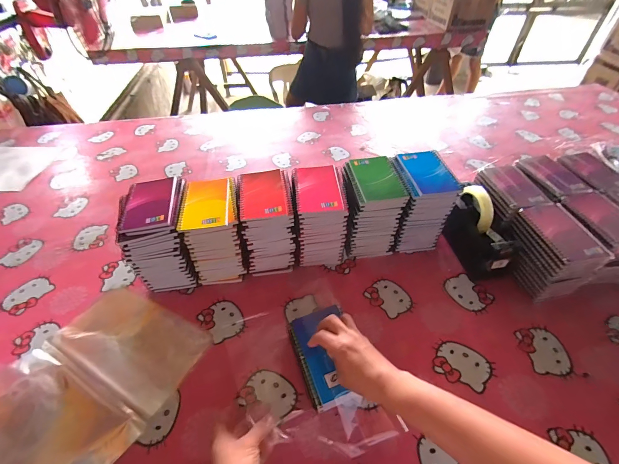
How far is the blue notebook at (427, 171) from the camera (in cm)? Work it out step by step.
Opposite edges: (395, 157), (460, 190)
Real span ≈ 14.3 cm
Span in the image = √((460 − 395)² + (190 − 157)²) = 73 px
Focal length ≈ 290 px
Depth = focal length × real span ÷ span in the image = 290 × 14.3 ÷ 73 = 56.8 cm
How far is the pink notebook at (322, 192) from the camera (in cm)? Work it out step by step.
Opposite edges: (294, 188), (341, 189)
Real span ≈ 8.9 cm
Span in the image = √((341 − 294)² + (189 − 188)²) = 47 px
Depth = focal length × real span ÷ span in the image = 290 × 8.9 ÷ 47 = 54.9 cm
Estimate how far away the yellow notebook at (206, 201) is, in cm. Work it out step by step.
Opposite edges: (180, 211), (236, 211)
Real span ≈ 10.2 cm
Span in the image = 236 − 180 = 56 px
Depth = focal length × real span ÷ span in the image = 290 × 10.2 ÷ 56 = 52.8 cm
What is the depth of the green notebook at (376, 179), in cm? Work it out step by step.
Opposite edges: (345, 163), (407, 201)
Real span ≈ 13.9 cm
Span in the image = √((407 − 345)² + (201 − 163)²) = 73 px
Depth = focal length × real span ÷ span in the image = 290 × 13.9 ÷ 73 = 55.2 cm
